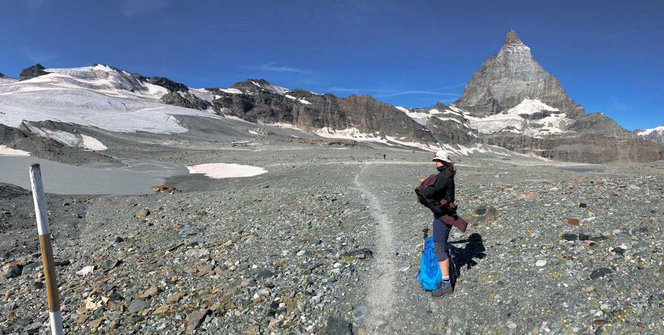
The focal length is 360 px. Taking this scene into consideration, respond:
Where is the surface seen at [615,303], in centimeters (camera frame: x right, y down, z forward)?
(408, 196, 524)

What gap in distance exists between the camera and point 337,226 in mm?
11445

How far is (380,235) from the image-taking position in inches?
400

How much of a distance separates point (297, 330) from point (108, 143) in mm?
76848

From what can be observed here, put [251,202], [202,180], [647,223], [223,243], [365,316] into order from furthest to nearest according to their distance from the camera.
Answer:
[202,180], [251,202], [223,243], [647,223], [365,316]

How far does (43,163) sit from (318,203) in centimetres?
3420

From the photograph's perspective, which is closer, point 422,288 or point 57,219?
point 422,288

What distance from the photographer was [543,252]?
7230 millimetres

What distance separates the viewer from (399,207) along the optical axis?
44.1ft

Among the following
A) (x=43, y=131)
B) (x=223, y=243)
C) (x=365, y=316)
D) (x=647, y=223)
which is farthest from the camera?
(x=43, y=131)

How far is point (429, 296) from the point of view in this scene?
655cm

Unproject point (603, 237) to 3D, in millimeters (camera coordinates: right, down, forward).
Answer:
(5430, 1408, 7270)

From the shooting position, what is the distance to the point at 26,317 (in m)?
7.55

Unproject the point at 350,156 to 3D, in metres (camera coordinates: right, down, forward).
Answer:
(2.36, -1.37, 46.44)

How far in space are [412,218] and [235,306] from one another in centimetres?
644

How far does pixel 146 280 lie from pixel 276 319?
3960mm

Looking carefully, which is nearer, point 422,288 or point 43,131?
point 422,288

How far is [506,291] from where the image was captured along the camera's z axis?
6258mm

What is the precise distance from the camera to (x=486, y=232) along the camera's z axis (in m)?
9.11

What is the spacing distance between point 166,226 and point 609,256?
43.7 ft

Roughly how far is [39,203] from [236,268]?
17.4ft

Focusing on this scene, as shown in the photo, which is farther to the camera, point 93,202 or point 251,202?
point 93,202

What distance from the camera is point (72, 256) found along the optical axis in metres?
11.6
